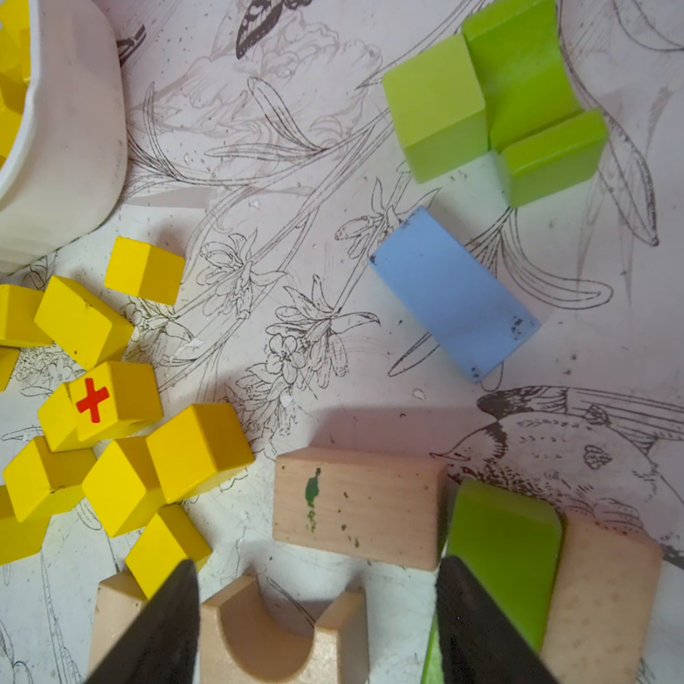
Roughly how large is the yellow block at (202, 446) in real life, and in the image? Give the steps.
Actual size ≈ 3.9 cm
Endpoints: (156, 466), (242, 429)
Apparent size = √((242 - 156)² + (466 - 429)²) = 94 px
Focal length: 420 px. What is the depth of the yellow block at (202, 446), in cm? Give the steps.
Distance = focal length · actual size / apparent size = 420 · 3.9 / 94 = 17.4 cm
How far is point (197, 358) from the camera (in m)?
0.22
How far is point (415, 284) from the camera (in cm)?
15.9
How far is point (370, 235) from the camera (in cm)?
18.4
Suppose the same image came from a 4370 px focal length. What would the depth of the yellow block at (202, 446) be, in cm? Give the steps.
Distance = focal length · actual size / apparent size = 4370 · 3.9 / 94 = 181.3 cm
